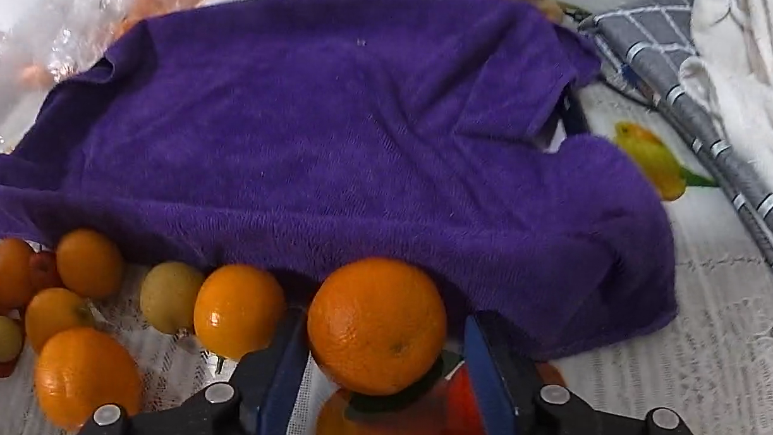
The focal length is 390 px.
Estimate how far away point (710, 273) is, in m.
0.133
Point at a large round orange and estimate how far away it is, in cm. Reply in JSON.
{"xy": [378, 316], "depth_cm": 9.9}
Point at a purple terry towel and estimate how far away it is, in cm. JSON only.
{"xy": [301, 133], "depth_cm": 19.4}
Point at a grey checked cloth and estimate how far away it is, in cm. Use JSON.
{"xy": [645, 42], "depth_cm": 19.8}
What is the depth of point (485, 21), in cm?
22.1
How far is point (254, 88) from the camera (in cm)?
22.5
